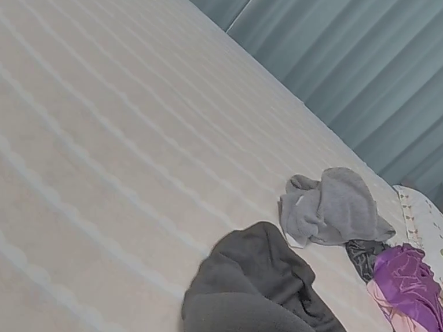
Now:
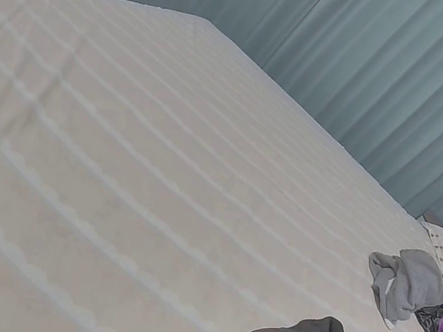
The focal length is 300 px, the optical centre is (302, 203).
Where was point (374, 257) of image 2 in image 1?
[295, 180]
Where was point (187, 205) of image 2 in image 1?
[53, 78]
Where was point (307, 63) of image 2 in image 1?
[273, 26]
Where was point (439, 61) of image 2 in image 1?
[408, 17]
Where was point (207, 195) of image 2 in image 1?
[81, 78]
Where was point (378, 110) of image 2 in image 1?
[346, 71]
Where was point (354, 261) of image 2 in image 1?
[262, 176]
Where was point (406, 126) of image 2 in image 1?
[377, 87]
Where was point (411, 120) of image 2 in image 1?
[381, 80]
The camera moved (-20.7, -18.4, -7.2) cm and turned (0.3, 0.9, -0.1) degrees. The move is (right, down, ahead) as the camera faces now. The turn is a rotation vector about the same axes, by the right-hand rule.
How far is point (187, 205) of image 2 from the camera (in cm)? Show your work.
Match in image 1: (53, 78)
Lens distortion: too large to triangulate
Depth by eye ≈ 40.9 cm
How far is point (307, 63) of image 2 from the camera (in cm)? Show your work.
Match in image 1: (273, 26)
Lens distortion: too large to triangulate
Depth by eye ≈ 154.6 cm
